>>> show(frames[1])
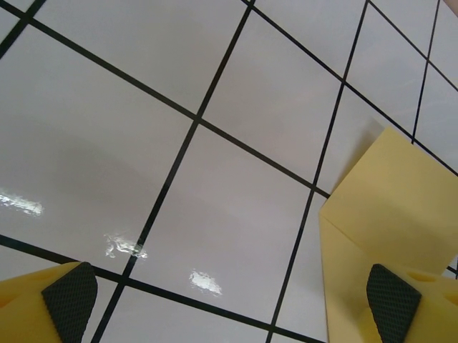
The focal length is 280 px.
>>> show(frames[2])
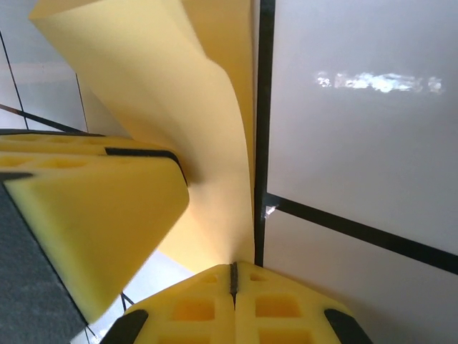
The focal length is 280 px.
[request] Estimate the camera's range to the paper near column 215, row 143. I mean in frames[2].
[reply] about 8 cm
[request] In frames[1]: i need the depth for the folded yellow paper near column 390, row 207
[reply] about 23 cm
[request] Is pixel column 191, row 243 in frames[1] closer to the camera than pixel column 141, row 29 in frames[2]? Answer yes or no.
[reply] no
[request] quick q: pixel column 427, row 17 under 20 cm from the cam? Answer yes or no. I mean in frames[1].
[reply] no
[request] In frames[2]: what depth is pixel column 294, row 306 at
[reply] about 7 cm
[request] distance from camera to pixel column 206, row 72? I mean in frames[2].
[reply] about 7 cm
